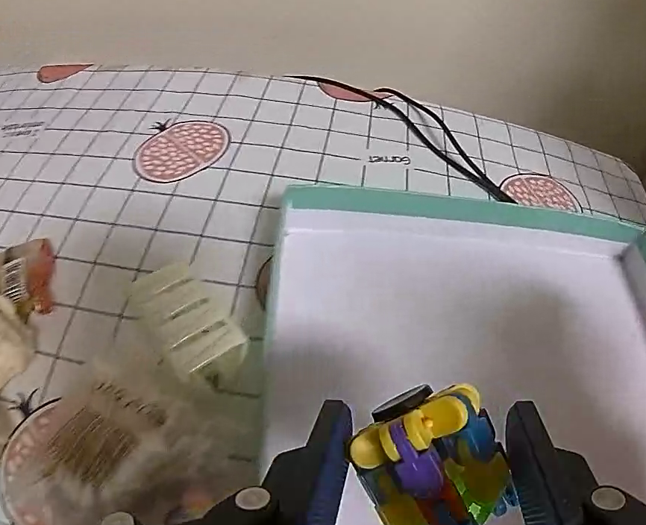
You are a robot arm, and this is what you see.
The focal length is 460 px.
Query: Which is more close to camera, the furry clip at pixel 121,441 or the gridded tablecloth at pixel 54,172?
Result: The nearer one is the furry clip.
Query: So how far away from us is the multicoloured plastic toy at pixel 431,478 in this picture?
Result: It's 9.4cm away.
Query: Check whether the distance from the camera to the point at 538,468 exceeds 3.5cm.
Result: yes
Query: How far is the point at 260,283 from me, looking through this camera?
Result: Its depth is about 23.6cm.
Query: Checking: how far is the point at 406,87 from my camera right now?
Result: 43.0cm.
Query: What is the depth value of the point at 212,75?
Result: That's 36.3cm.
